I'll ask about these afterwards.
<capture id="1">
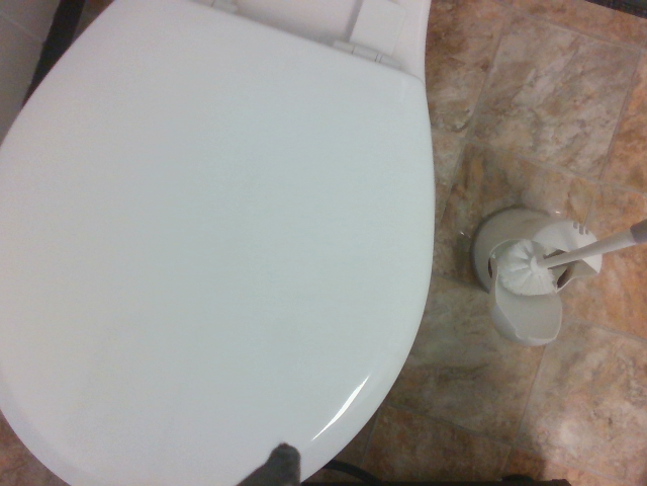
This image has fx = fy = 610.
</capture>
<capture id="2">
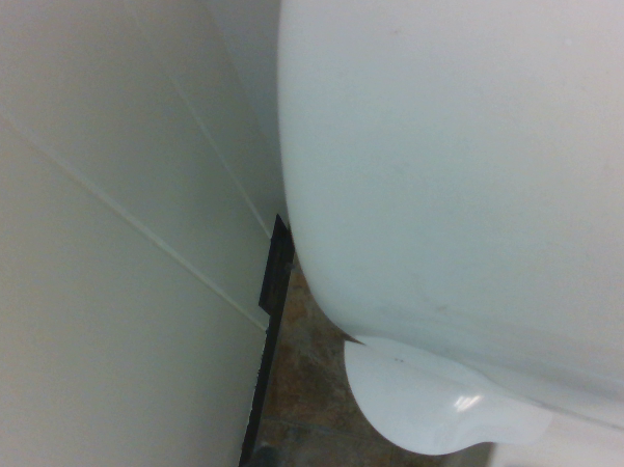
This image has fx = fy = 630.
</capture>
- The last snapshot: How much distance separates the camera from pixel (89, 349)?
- 35.5 centimetres
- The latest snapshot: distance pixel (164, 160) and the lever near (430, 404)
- 27.4 centimetres
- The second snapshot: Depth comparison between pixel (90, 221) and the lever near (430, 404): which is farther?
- pixel (90, 221)
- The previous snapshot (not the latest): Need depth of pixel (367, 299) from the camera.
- 45.0 centimetres
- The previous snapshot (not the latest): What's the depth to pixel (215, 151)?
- 46.4 centimetres
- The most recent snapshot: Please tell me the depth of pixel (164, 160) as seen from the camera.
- 41.0 centimetres
